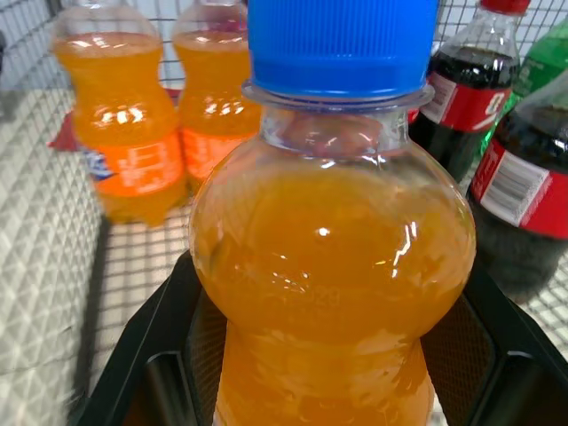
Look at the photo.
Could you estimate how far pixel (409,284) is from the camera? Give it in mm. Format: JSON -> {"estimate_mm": 60}
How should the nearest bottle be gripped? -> Firmly around its narrower waist, without crushing the plastic.
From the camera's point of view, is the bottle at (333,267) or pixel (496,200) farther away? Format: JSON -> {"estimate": "pixel (496,200)"}
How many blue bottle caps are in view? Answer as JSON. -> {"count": 1}
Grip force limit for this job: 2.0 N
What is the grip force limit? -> 2.0 N
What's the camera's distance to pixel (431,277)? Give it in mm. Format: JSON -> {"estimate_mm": 62}
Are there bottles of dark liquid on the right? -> Yes, with red labels.
